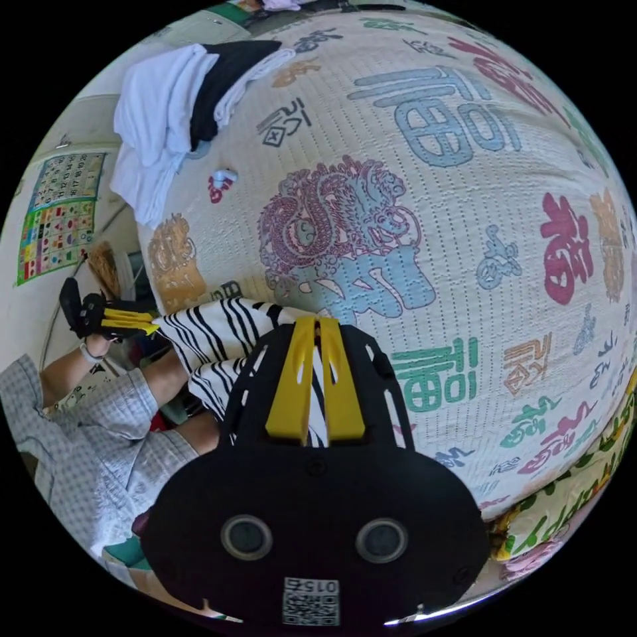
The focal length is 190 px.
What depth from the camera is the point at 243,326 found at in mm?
205

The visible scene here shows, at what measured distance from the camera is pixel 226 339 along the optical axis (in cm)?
22.8

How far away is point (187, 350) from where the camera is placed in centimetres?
27.4

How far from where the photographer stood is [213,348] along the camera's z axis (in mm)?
247
